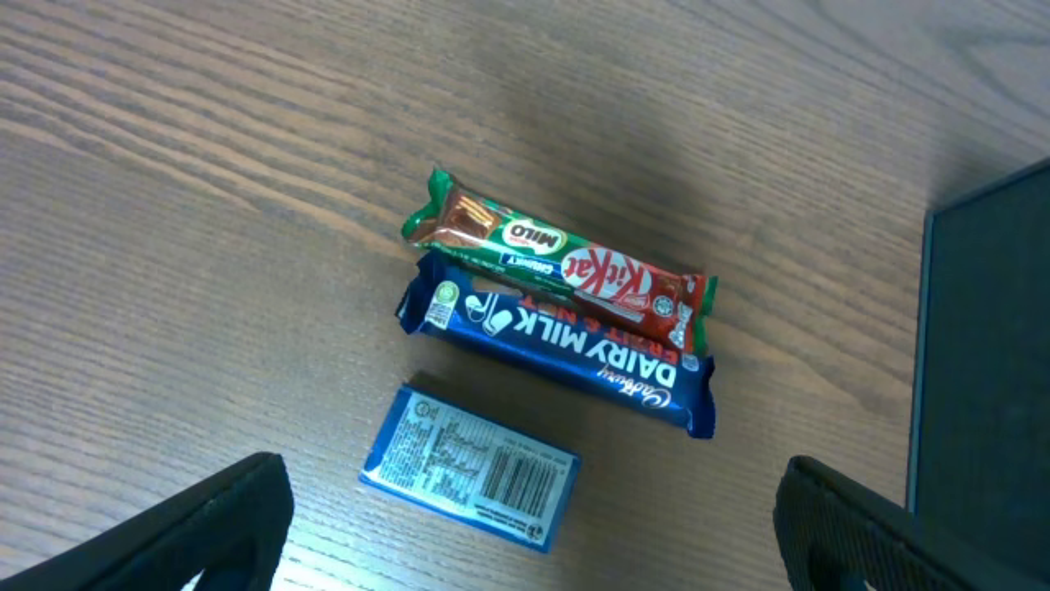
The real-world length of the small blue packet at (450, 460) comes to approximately 7.5 cm.
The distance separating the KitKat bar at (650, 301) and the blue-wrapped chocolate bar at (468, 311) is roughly 7.8 cm.
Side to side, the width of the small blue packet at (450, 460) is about 3.7 cm.
